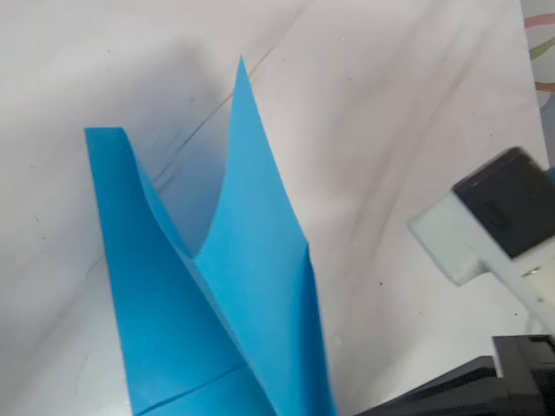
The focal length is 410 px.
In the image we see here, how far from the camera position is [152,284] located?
0.474 feet

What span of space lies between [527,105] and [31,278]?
0.555 meters

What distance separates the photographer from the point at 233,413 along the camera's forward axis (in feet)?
0.533

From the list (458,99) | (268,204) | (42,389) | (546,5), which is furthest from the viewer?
(546,5)

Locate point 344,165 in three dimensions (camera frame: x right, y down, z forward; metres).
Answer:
(0.035, -0.023, 0.251)

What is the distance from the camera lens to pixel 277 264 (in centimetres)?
19.3

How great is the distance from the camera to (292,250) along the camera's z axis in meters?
0.204

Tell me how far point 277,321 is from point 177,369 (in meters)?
0.053

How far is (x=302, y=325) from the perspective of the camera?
20.1 cm

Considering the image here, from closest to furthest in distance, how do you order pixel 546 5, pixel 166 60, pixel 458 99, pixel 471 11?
pixel 166 60
pixel 458 99
pixel 471 11
pixel 546 5

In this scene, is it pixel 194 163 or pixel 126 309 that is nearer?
pixel 126 309

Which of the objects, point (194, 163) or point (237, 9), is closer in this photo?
point (194, 163)

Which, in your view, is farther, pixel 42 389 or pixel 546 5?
pixel 546 5

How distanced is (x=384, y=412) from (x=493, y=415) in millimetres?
45

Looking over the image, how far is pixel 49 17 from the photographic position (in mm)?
128

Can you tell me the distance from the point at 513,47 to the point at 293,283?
0.445 metres

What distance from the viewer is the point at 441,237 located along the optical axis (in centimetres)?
17.6

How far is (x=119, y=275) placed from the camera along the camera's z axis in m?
0.136

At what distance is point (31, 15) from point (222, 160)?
0.297 feet

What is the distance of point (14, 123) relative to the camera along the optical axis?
0.115m

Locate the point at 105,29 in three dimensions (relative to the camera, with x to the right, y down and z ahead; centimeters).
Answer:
(-6.5, -6.3, 14.3)

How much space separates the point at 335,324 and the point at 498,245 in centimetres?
8.9

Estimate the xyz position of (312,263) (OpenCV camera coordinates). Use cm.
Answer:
(1.5, 2.7, 21.9)
